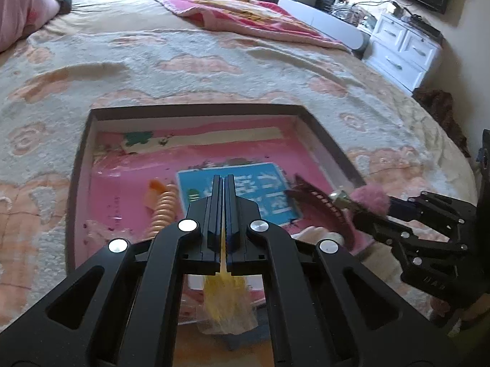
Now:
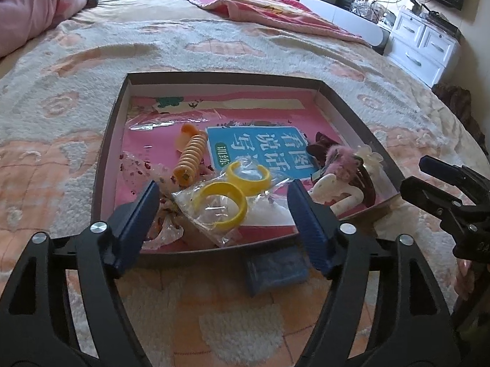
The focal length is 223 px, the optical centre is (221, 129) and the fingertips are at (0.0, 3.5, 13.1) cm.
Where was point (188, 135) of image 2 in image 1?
[157, 192]
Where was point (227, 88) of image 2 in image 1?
[199, 120]
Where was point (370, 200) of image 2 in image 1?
[350, 244]
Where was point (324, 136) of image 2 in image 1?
[302, 180]
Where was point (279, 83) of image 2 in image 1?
[256, 111]
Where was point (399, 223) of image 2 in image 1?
[376, 264]
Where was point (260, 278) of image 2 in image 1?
[237, 337]
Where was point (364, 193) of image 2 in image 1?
[344, 237]
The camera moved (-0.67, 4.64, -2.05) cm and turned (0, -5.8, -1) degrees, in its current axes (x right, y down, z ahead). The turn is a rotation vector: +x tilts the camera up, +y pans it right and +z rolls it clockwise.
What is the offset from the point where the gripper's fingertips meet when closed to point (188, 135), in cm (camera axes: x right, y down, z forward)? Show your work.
In image 1: (157, 192)
Lens distortion: small
Without the rotation = (157, 192) rotated by (0, 5.8, 1) degrees = (180, 190)
Shift in y = 190 - 135 = 55 px
Pixels from centre = 190 - 129 = 61 px
Depth = (focal length × move down - pixels from centre × move ahead) / shift = (223 × 4.64 - 61 × (-2.05)) / 55 = (1034.72 - (-125.05)) / 55 = 1159.77 / 55 = 21.1 cm
Right of the camera = (x - centre x) × depth / focal length = (188 - 221) × 21.1 / 223 = -3.1 cm
Down from the camera = (y - centre y) × depth / focal length = (135 - 129) × 21.1 / 223 = 0.6 cm
From the fingertips = (right, down, depth) - fingertips = (-3.1, 0.6, 21.1) - (0.0, 3.5, 13.1) = (-3.1, -2.9, 8.0) cm
Between the fingers? no
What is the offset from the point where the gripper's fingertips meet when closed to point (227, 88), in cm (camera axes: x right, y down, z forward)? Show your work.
In image 1: (199, 120)
Lens distortion: small
Without the rotation = (199, 120) rotated by (0, 5.8, 1) degrees = (222, 120)
Shift in y = 120 - 88 = 32 px
Pixels from centre = 120 - 129 = -9 px
Depth = (focal length × move down - pixels from centre × move ahead) / shift = (223 × 4.64 - (-9) × (-2.05)) / 32 = (1034.72 - 18.45) / 32 = 1016.27 / 32 = 31.8 cm
Right of the camera ≈ 0.7 cm
Down from the camera ≈ -6.0 cm
From the fingertips = (right, down, depth) - fingertips = (0.7, -6.0, 31.8) - (0.0, 3.5, 13.1) = (0.7, -9.5, 18.7) cm
Between the fingers? no
